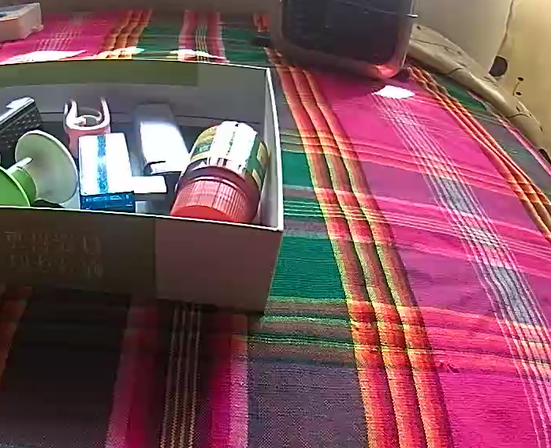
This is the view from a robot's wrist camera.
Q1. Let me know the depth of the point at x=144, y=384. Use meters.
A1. 0.13 meters.

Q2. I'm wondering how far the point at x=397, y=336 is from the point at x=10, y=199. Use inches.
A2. 6 inches.

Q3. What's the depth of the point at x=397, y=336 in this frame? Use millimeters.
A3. 167 millimeters.

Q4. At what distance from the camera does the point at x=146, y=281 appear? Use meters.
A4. 0.15 meters.

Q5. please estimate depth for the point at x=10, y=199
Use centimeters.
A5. 15 centimeters.

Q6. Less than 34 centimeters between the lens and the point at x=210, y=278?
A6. Yes.

